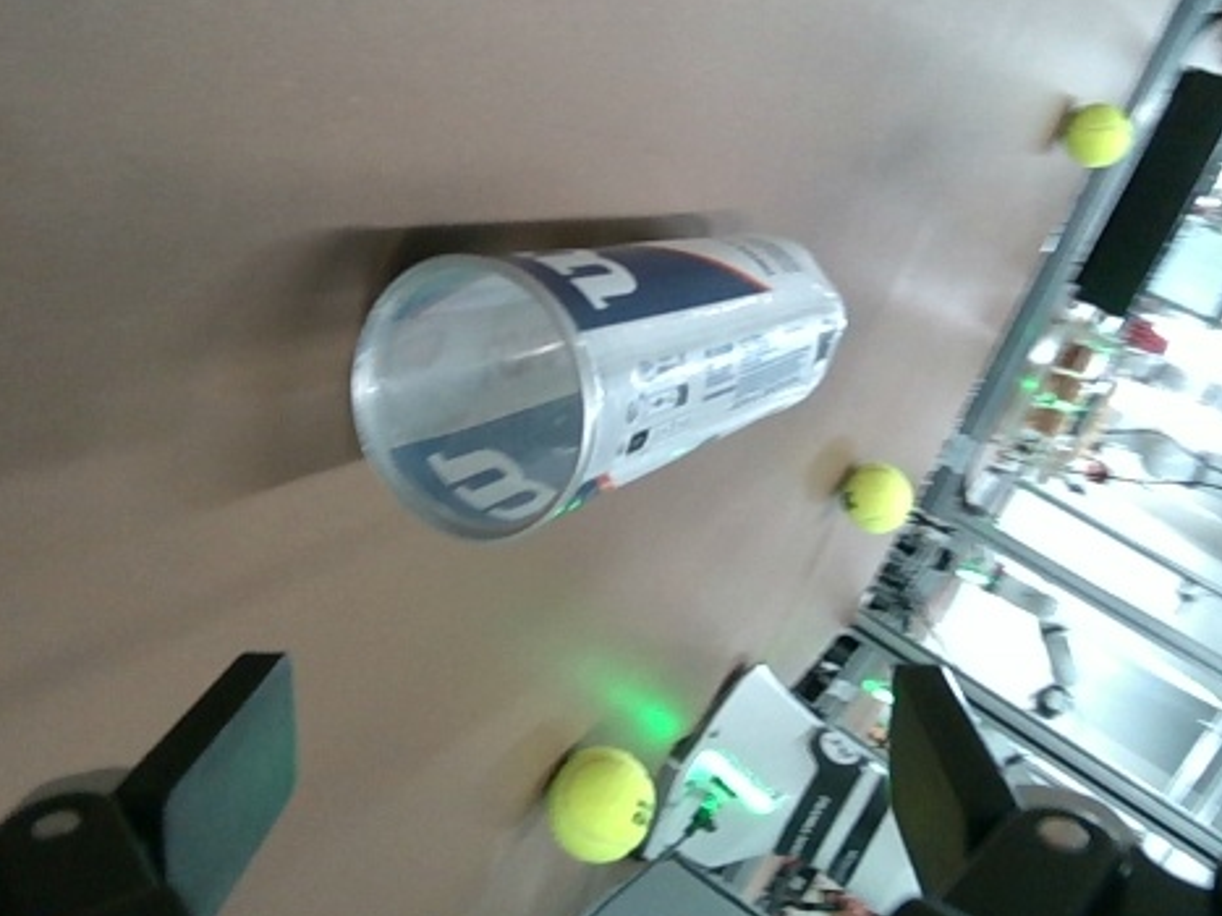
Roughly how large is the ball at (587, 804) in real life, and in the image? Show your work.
Actual size ≈ 6.7 cm
Edges: (548, 804), (655, 804)
Size in the image = 655 - 548 = 107 px
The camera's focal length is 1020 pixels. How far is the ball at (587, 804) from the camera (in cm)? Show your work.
Distance = focal length · actual size / size in the image = 1020 · 6.7 / 107 = 63.9 cm
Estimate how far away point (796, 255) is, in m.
0.403
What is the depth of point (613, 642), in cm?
60.7
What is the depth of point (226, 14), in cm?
19.9
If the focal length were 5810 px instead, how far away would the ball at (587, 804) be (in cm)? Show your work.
Distance = focal length · actual size / size in the image = 5810 · 6.7 / 107 = 363.8 cm
